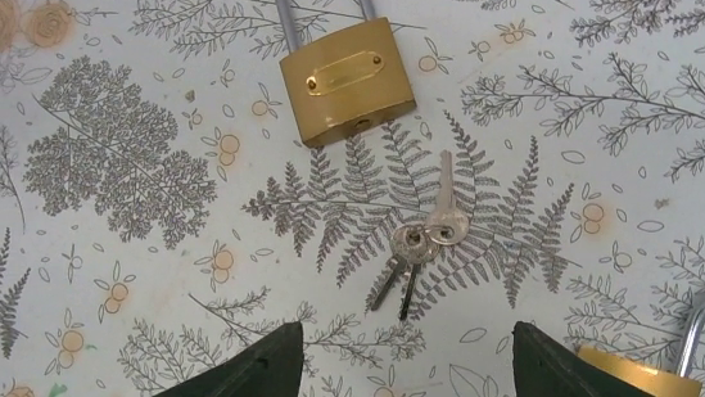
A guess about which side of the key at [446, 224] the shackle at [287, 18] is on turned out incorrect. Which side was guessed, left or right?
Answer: right
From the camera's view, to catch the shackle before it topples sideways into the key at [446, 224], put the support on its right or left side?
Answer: right
